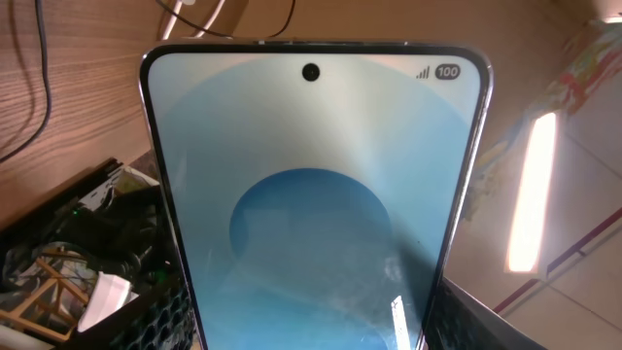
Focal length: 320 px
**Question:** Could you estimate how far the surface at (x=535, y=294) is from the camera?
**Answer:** 282.7 centimetres.

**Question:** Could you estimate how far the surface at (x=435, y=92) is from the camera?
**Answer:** 6.4 centimetres.

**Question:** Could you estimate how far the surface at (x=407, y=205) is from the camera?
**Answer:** 7.4 centimetres.

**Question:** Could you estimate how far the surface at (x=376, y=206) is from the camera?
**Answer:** 7.5 centimetres.

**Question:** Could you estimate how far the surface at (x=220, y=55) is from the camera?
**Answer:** 6.1 centimetres.

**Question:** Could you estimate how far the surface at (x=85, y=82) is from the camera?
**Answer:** 37.2 centimetres.

